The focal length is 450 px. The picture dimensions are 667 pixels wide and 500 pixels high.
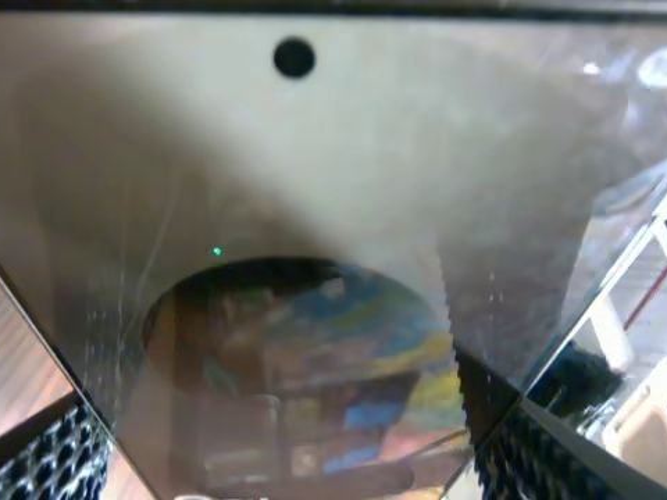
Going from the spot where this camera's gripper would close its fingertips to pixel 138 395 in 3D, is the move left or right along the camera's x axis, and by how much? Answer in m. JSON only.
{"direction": "left", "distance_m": 0.026}

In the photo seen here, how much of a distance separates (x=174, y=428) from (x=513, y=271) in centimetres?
6.6

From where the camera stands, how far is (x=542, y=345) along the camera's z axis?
0.072 m

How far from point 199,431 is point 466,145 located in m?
0.069

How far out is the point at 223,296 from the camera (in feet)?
0.212

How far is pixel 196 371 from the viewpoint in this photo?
73 mm

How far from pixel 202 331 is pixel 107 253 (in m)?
0.019

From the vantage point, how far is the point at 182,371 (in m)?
0.073

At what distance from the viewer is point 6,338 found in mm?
143

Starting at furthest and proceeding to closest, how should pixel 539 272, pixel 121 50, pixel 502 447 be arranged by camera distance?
1. pixel 502 447
2. pixel 539 272
3. pixel 121 50

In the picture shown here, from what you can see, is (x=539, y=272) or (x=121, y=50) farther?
(x=539, y=272)

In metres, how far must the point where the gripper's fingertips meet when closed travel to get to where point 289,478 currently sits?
0.015

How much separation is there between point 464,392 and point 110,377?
0.197ft

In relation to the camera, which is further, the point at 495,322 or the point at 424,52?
the point at 495,322

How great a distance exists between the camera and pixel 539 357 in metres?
0.074

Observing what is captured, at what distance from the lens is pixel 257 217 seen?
0.185 feet

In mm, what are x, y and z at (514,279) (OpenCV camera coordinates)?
(25, 4, 63)

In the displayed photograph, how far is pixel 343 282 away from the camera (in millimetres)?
64

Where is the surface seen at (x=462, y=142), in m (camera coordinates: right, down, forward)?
(0.014, -0.012, 0.051)

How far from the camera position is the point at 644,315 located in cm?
283.1

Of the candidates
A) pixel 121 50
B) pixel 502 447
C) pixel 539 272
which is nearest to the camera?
pixel 121 50

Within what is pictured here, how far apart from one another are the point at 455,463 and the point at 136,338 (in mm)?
65

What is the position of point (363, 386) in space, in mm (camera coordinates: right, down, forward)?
(5, 23, 77)

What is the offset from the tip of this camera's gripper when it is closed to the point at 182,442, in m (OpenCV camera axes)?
(-0.021, 0.004, -0.009)

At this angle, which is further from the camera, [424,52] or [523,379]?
[523,379]
